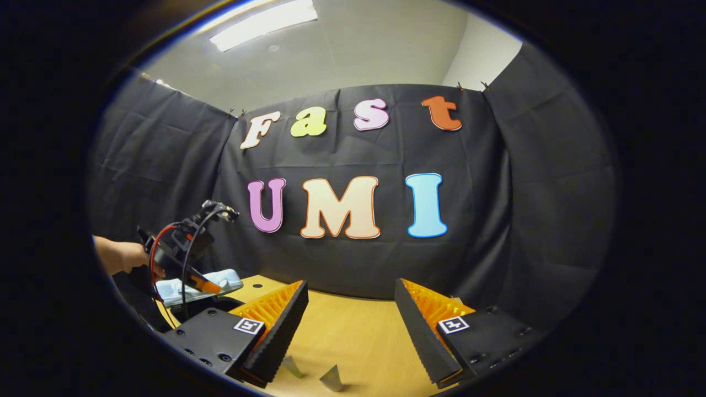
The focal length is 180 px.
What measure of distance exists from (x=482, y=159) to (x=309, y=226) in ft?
2.959

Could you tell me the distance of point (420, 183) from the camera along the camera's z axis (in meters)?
0.709

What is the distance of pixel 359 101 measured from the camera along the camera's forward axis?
33.81 inches

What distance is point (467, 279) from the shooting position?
0.602 metres

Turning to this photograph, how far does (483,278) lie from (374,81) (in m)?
2.538

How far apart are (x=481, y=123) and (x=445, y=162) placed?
0.423 metres

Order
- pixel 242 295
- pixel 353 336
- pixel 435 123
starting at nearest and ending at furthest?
pixel 353 336 → pixel 242 295 → pixel 435 123

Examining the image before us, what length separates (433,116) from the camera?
75.2 cm

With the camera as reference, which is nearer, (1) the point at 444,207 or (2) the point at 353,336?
(2) the point at 353,336

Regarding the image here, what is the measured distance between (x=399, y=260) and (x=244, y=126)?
4.641ft

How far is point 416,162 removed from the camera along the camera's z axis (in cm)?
73.1

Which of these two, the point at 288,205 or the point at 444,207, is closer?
the point at 444,207

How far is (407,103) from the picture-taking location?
79.3 cm

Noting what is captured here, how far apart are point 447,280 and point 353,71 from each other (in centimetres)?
247.1

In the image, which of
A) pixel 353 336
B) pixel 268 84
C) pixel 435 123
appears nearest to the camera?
pixel 353 336

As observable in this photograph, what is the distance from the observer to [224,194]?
897 mm

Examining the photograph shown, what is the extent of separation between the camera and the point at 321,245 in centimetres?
74.8

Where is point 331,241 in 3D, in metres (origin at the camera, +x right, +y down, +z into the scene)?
(-0.090, 0.190, 0.740)

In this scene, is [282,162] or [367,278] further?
[282,162]

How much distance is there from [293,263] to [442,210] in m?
0.725

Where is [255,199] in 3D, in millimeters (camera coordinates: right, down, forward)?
(-507, -22, 822)

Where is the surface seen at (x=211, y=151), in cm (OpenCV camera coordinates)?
(-98.1, -40.2, 87.9)

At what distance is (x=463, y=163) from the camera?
0.684 m
